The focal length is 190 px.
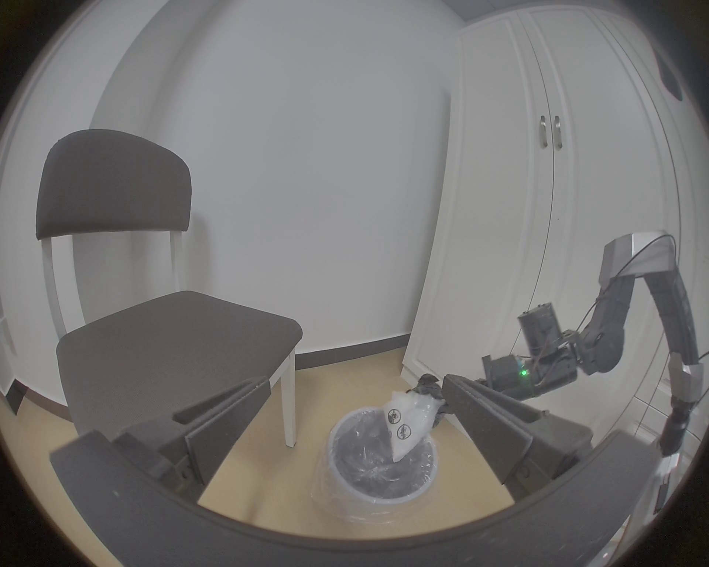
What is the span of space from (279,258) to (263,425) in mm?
574

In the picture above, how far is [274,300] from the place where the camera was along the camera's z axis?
666mm

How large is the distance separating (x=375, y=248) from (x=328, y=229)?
238 millimetres

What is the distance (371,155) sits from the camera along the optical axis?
67.7 centimetres

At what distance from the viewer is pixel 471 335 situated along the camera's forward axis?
1.839 ft

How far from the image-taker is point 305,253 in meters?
0.676

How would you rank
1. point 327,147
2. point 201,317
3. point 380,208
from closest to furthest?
point 201,317
point 327,147
point 380,208

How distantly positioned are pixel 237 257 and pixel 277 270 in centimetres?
14.0

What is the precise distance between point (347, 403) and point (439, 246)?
2.302 feet

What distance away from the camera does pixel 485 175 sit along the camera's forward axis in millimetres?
495

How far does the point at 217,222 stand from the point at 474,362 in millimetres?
943

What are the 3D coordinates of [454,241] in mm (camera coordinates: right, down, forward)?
(350, -149, 618)

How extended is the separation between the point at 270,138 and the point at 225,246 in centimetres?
37.9

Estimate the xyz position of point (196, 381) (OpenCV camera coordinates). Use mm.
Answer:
(-195, 121, 175)

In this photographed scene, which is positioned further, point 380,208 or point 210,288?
point 380,208

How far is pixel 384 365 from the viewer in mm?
945

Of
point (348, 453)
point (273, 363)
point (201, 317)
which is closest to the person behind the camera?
point (273, 363)

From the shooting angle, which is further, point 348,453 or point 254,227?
point 254,227

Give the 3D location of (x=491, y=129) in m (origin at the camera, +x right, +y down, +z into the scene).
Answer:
(0.461, -0.517, 0.441)

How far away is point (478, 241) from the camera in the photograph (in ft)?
1.770

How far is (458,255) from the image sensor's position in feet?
1.979

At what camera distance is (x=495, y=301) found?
1.613 feet

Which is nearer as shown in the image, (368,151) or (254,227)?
(254,227)
